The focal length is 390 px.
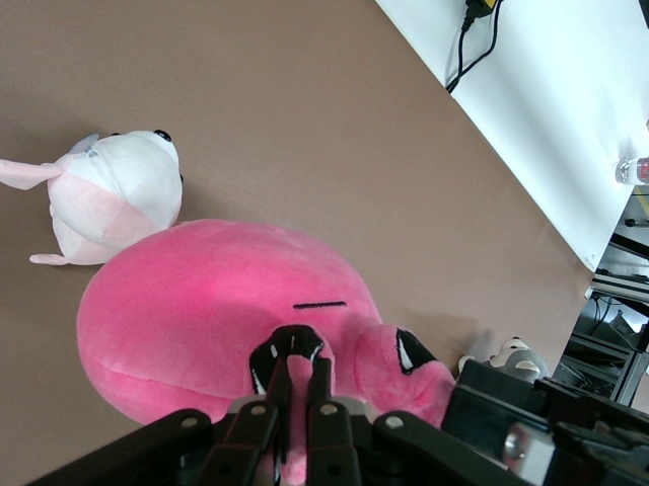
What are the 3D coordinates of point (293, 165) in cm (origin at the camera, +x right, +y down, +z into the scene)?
(-4.9, -11.7, 56.0)

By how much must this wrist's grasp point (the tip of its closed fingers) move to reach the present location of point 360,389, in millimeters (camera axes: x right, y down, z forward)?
(27, 12, 40)

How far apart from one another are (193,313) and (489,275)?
0.773 meters

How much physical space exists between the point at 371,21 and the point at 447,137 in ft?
0.785

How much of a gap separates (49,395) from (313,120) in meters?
0.478

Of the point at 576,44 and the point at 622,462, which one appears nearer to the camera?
the point at 622,462

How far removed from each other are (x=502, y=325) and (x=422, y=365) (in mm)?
783

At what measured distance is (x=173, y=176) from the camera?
0.347m

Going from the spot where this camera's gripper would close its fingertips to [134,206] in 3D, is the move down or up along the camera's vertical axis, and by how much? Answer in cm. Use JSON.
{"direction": "up", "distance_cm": 9.6}

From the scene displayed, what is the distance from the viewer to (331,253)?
8.99 inches

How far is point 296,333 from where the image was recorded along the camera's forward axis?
16.2cm

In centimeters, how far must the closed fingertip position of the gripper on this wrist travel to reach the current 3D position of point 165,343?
6.8

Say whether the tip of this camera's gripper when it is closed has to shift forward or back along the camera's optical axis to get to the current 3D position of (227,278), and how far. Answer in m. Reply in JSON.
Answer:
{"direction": "forward", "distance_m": 0.029}

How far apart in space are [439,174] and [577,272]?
0.598m

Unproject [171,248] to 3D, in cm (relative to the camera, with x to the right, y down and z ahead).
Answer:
(-8.0, 0.1, 20.2)

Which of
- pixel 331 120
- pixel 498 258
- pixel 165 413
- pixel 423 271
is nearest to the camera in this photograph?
pixel 165 413

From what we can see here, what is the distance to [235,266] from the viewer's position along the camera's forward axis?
197 mm

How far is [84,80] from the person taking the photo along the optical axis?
0.418 meters

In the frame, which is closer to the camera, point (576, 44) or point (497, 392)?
point (497, 392)

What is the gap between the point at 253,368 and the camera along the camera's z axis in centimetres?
15.9

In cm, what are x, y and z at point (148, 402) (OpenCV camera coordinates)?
(-7.9, 6.9, 17.3)

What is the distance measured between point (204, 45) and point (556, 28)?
2.428 feet

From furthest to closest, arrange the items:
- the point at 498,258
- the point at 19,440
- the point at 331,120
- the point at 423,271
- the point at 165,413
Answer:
the point at 498,258, the point at 423,271, the point at 331,120, the point at 19,440, the point at 165,413

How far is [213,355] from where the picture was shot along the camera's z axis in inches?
6.96

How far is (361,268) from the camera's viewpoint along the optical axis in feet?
2.145

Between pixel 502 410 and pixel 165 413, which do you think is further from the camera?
pixel 502 410

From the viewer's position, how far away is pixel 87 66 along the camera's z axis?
41.7 centimetres
